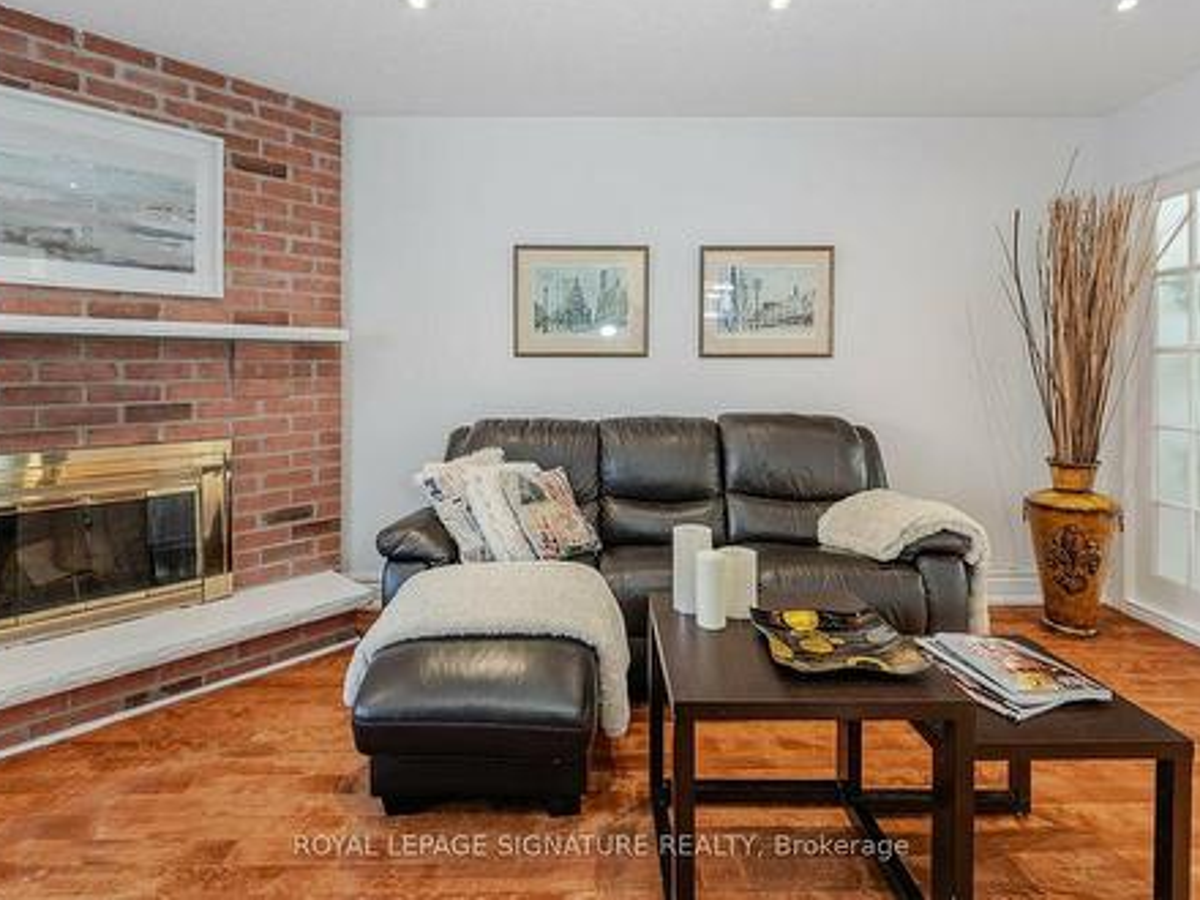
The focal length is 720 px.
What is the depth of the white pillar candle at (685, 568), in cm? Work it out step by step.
Edges: (692, 522), (692, 614)
True span: about 23.2 cm
Apparent span = 614 - 522 = 92 px
Depth = focal length * true span / apparent span = 720 * 23.2 / 92 = 181.6 cm
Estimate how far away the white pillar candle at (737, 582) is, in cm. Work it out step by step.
Edges: (738, 545), (744, 619)
True span: about 18.3 cm
Apparent span = sqrt((744 - 738)^2 + (619 - 545)^2) = 74 px
Depth = focal length * true span / apparent span = 720 * 18.3 / 74 = 178.1 cm
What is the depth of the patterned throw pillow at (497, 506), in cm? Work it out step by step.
Edges: (489, 464), (508, 562)
True span: about 36.1 cm
Apparent span = sqrt((508 - 489)^2 + (562 - 464)^2) = 100 px
Depth = focal length * true span / apparent span = 720 * 36.1 / 100 = 259.9 cm
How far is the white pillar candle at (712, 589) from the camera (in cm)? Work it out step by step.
Edges: (709, 548), (711, 630)
True span: about 19.4 cm
Apparent span = sqrt((711 - 709)^2 + (630 - 548)^2) = 82 px
Depth = focal length * true span / apparent span = 720 * 19.4 / 82 = 170.3 cm
